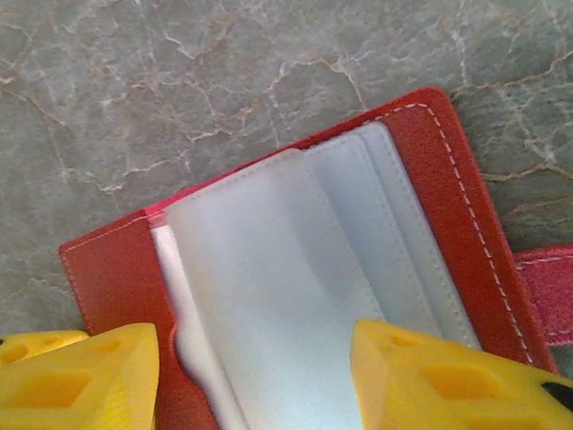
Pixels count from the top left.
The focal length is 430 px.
the small red folding card holder seen at [520, 313] relative to the jaws, all three axes please
Roughly is fine. Tell me briefly.
Approximately 59 millimeters right, 5 millimeters up and 2 millimeters forward.
The red strap seen at [556, 273]: left or right of the hand? Tell me briefly.
Right, that's it.
Up or down in the image to point at the red strap seen at [556, 273]? Tell me briefly.
Up.
Tell me the distance from the viewpoint to the red strap seen at [556, 273]. Roughly is fine. Tell me briefly.
90 millimeters from the camera.
